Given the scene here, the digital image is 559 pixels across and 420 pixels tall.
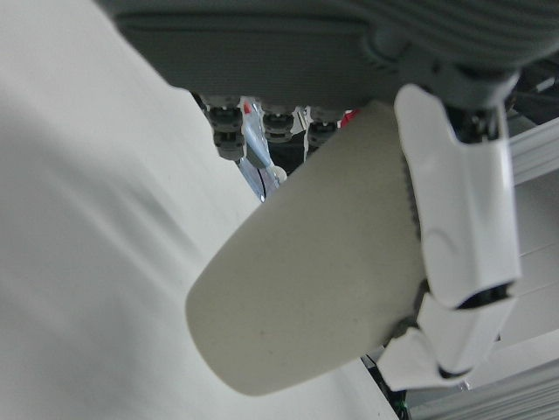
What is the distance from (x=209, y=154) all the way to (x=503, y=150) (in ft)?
1.35

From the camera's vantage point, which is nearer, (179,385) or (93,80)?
(179,385)

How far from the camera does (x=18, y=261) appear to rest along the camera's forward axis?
167mm

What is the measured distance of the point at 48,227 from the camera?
0.19 metres

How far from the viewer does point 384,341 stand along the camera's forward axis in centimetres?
11.6

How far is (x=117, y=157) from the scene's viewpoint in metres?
0.27

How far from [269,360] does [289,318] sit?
1.8cm

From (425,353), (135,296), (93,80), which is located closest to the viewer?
(425,353)

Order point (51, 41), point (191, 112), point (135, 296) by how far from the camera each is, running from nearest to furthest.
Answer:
1. point (135, 296)
2. point (51, 41)
3. point (191, 112)

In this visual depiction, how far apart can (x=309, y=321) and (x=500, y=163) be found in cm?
6.9

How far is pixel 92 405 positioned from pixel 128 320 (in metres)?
0.05

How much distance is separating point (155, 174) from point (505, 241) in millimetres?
280

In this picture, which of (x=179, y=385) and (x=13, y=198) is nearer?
(x=13, y=198)

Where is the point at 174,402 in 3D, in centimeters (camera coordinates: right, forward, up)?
(-5.9, 22.2, -10.7)

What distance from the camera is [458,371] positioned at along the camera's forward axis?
0.09m

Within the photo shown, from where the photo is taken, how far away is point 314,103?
98 mm

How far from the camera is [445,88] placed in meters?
0.07

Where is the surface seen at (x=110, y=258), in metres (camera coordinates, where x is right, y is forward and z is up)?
(-0.094, 0.223, -0.028)

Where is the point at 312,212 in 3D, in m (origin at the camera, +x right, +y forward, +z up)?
(0.009, 0.111, -0.001)

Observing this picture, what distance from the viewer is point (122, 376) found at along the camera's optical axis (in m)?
0.20

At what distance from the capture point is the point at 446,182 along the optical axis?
7.4 cm

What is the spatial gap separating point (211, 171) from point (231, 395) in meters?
0.24

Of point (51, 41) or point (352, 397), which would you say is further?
point (352, 397)
